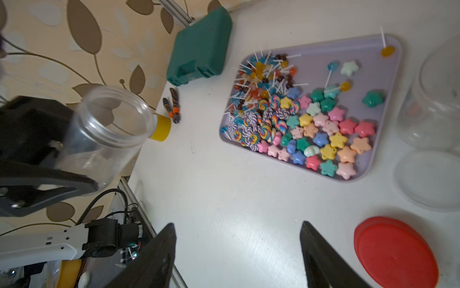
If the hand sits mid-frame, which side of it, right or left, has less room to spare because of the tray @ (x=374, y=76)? Right
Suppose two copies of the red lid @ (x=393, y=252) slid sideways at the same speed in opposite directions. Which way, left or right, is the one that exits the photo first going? Right
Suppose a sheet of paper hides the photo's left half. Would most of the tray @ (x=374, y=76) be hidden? No
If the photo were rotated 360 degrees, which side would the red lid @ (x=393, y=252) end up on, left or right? Right
